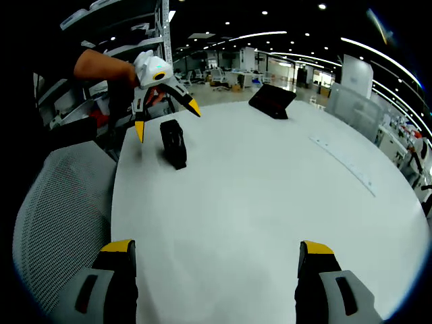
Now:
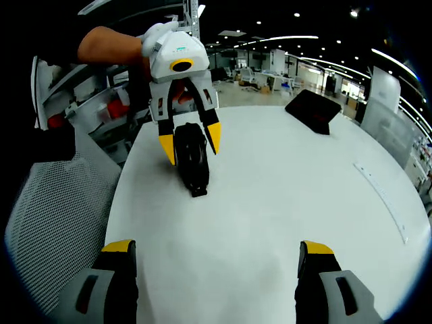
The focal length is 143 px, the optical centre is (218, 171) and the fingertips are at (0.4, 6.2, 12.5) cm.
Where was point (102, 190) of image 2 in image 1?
[100, 189]
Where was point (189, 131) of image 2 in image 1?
[171, 124]
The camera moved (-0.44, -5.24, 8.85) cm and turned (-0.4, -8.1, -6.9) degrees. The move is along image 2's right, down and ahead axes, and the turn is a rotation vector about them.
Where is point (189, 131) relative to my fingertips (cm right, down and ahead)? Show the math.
Same point in image 1: (171, 124)
Lens distortion: too large to triangulate
Depth by eye ≈ 21.0 cm
Right of the camera ≈ -4.4 cm
Down from the camera ≈ -6.0 cm
From the fingertips = (right, down, depth) - fingertips = (-4.4, -6.0, 21.0) - (0.4, 6.2, 12.5) = (-4.8, -12.2, 8.5) cm
Between the fingers? no
